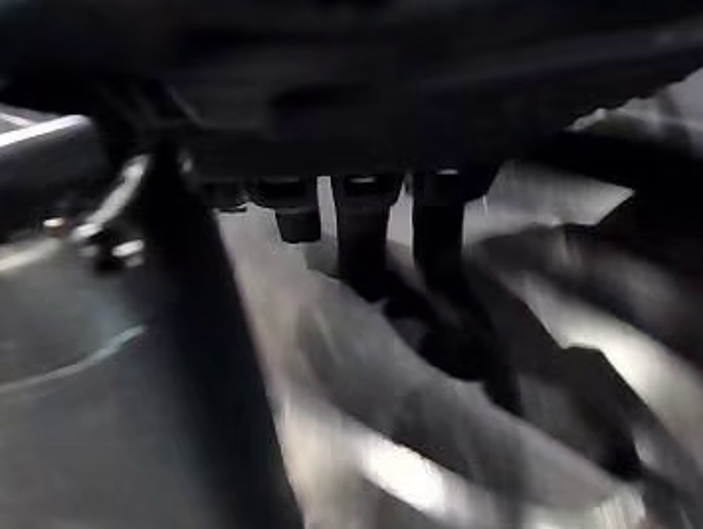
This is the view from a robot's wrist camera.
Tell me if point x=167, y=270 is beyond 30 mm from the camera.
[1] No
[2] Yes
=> [2]
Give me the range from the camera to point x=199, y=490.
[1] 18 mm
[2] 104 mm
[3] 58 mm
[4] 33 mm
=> [3]
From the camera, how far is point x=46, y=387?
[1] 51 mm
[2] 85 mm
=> [1]
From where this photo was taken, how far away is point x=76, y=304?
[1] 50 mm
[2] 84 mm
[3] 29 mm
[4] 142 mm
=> [1]
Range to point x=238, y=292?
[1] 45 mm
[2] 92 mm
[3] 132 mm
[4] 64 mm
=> [4]
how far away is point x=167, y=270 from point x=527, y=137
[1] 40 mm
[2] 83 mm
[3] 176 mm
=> [1]
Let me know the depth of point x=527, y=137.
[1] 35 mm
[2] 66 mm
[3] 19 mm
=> [2]
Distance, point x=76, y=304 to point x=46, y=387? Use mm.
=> 9 mm
